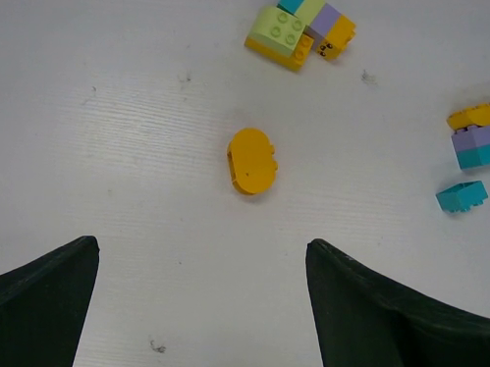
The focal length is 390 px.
Prompt: If your gaze crosses the photo side to side and lands on the single orange lego @ (252,161) later than the cyan lego @ (462,196), which edge is it heading toward, left or right?
Response: left

Prompt: To move the view from the cyan lego @ (462,196) over to the single orange lego @ (252,161), should the frame pan left or right?
Response: left

